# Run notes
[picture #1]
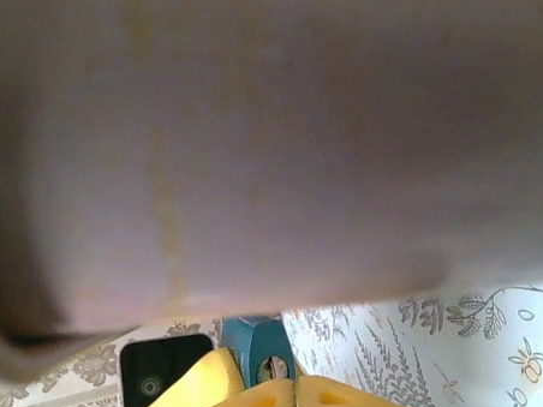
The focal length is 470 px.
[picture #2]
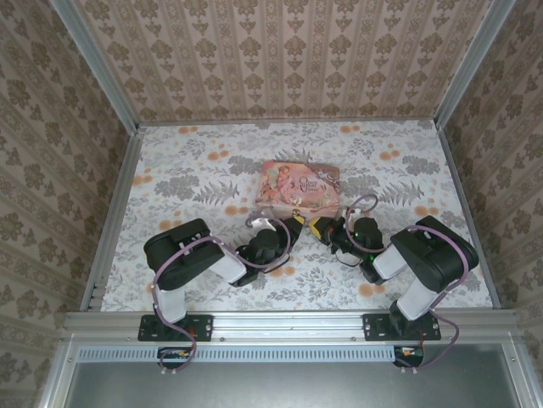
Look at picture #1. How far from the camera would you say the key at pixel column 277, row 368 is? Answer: 0.11 meters
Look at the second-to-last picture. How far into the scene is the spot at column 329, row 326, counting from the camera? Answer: 0.39 meters
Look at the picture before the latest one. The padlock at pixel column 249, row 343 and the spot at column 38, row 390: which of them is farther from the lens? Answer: the spot at column 38, row 390
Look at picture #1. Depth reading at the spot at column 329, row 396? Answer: 0.08 meters
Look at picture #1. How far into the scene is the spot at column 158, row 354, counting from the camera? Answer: 0.20 meters
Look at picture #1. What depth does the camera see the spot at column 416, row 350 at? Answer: 0.21 meters
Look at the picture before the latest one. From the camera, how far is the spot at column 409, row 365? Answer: 0.23 meters
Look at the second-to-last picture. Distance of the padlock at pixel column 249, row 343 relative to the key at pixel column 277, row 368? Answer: 0.01 meters
